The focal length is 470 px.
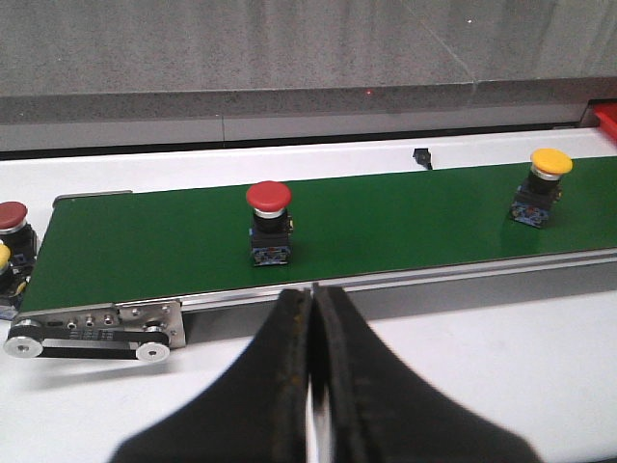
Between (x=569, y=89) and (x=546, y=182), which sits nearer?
(x=546, y=182)

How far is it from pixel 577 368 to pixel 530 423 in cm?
8.1

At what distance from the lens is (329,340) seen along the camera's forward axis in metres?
0.09

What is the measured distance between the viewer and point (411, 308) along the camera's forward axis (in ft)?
1.60

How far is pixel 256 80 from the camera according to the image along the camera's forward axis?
2.165 ft

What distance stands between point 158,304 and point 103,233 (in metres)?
0.11

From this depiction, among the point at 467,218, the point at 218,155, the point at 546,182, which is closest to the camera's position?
the point at 546,182

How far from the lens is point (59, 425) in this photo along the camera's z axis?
0.39m

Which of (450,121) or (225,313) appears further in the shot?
(450,121)

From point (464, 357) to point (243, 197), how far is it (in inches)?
10.70

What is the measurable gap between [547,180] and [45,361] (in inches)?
19.34

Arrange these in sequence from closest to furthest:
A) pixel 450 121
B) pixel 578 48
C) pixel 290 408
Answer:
pixel 290 408
pixel 450 121
pixel 578 48

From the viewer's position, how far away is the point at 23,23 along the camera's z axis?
2.551 feet

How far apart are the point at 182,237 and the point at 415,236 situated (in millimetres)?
228

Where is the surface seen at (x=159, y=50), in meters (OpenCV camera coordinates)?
(-0.226, -0.240, 0.718)

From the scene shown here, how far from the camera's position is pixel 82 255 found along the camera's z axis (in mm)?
436

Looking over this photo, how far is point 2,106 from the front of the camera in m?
0.61

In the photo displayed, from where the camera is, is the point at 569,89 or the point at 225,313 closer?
the point at 225,313

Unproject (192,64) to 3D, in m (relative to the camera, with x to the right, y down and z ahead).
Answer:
(-0.170, -0.211, 0.688)

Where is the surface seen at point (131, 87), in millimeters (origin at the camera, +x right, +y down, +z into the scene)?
(-235, -162, 628)

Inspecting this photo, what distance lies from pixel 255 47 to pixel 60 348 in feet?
1.72

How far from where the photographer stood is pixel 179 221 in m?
0.47

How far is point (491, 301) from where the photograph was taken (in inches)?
19.69
